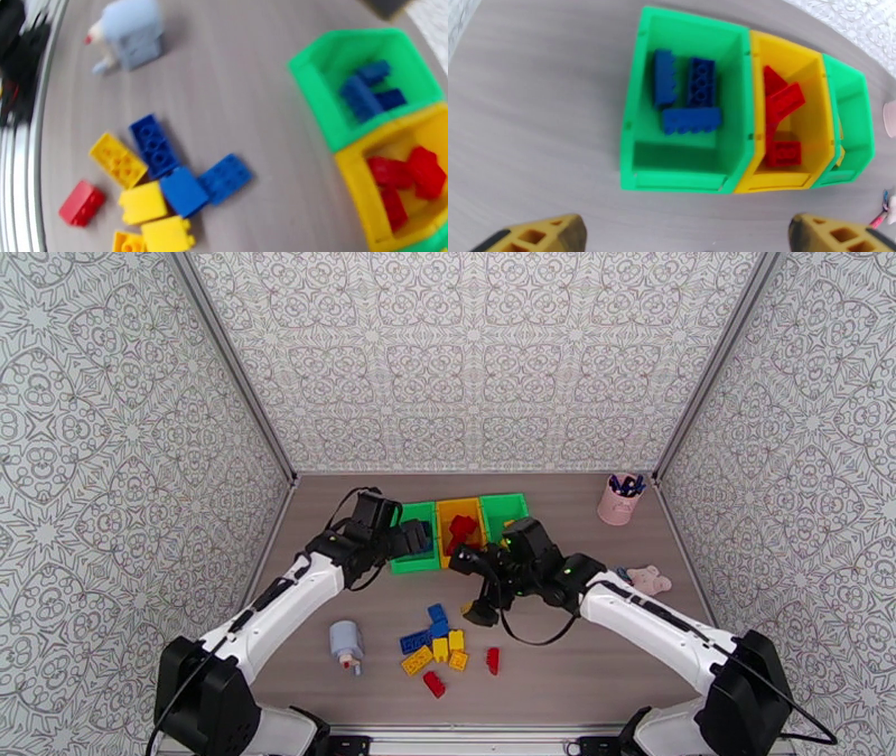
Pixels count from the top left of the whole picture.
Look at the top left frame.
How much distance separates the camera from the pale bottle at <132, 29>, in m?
About 0.249 metres.

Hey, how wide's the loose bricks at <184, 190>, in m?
About 0.034 metres.

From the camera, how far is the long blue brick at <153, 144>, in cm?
About 26.3 centimetres.

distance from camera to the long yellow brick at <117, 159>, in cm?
About 25.2 centimetres.

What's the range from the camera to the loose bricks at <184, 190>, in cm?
About 23.8 centimetres.

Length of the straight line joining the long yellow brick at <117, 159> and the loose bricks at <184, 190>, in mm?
About 81 millimetres.

